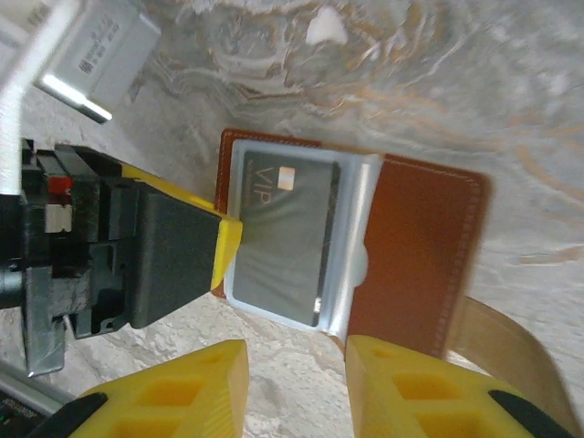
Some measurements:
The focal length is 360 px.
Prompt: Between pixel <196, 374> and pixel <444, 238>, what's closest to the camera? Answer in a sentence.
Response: Between pixel <196, 374> and pixel <444, 238>, the one more in the foreground is pixel <196, 374>.

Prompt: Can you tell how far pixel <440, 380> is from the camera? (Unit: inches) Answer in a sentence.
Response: Pixel <440, 380> is at a depth of 2.7 inches.

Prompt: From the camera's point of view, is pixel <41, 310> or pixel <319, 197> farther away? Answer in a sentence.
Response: Depth comparison of pixel <319, 197> and pixel <41, 310>: the farther is pixel <319, 197>.

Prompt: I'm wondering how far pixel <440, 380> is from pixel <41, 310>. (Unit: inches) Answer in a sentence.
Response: A straight line from pixel <41, 310> to pixel <440, 380> would be 4.6 inches long.

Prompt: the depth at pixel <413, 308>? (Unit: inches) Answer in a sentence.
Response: Measured from the camera, pixel <413, 308> is 6.6 inches away.

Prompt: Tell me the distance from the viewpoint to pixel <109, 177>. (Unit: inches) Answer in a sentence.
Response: The z-distance from the camera to pixel <109, 177> is 5.5 inches.

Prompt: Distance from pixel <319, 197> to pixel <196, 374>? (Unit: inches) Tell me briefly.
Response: Straight-line distance, pixel <196, 374> to pixel <319, 197>: 4.5 inches.

